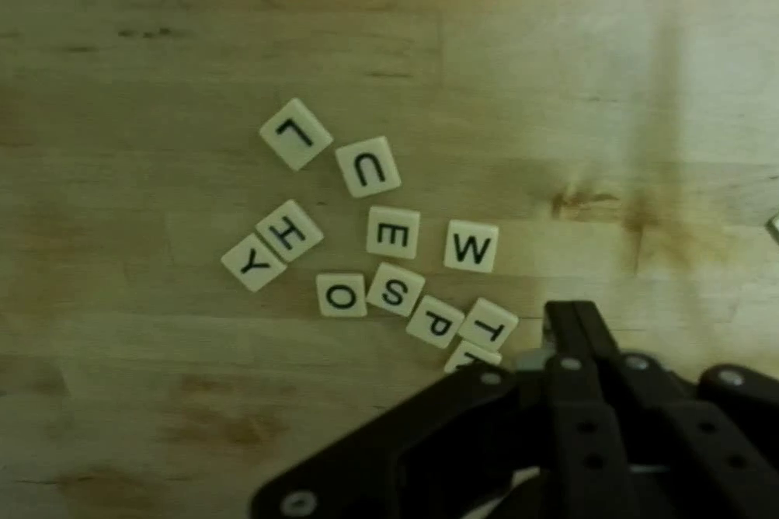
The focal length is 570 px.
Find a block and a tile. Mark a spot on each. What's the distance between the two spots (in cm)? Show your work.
Block: at (295, 134), depth ≈ 19.7 cm
Tile: at (364, 158), depth ≈ 20.0 cm
Gap across the image ≈ 2.5 cm
Depth gap = 20.0 - 19.7 = 0.3 cm
Straight-line distance = √(gap across the image² + depth gap²) = √(2.5² + 0.3²) = 2.5 cm
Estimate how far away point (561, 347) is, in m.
0.139
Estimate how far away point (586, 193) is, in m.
0.207
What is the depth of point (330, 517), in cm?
8.4
